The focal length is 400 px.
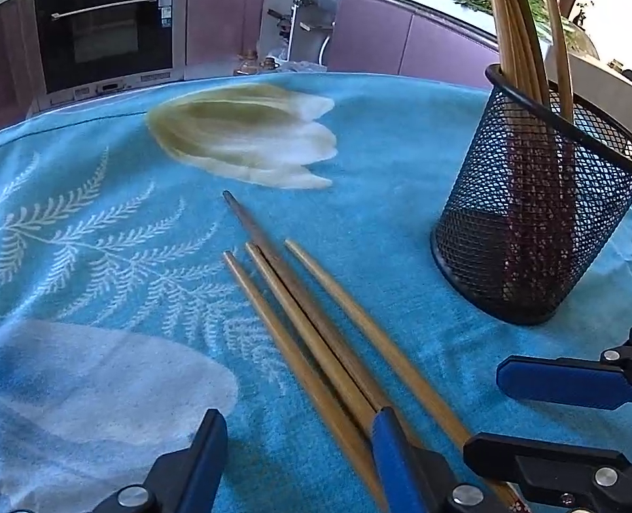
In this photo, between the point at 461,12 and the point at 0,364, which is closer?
the point at 0,364

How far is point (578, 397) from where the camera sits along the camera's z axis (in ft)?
0.413

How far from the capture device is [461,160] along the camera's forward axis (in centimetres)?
28.2

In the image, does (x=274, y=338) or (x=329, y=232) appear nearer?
(x=274, y=338)

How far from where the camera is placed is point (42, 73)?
5.538 feet

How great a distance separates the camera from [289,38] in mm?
1660

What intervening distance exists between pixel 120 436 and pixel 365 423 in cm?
8.3

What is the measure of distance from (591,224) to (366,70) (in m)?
1.205

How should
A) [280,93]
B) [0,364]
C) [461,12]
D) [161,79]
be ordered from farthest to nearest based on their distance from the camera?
[161,79], [461,12], [280,93], [0,364]

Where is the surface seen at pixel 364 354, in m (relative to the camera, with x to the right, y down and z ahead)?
(0.019, 0.037, 0.150)

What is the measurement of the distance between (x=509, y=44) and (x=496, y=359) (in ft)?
0.471

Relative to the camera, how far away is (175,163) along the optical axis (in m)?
0.222

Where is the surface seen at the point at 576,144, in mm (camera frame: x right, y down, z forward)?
(91, -43, 117)

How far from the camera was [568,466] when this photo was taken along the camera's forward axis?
0.295ft

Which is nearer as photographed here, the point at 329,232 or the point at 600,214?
the point at 600,214

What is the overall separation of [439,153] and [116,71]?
231.1 cm

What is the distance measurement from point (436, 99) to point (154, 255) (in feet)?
0.952

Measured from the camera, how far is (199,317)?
0.151 metres

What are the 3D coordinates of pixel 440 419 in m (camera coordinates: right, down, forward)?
(0.046, 0.058, 0.133)

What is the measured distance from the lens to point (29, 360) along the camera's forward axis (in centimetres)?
12.1

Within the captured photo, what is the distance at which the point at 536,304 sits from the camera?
0.559 feet

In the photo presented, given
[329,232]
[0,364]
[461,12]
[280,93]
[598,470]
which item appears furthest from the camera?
[461,12]

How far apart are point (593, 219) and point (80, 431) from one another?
8.12 inches
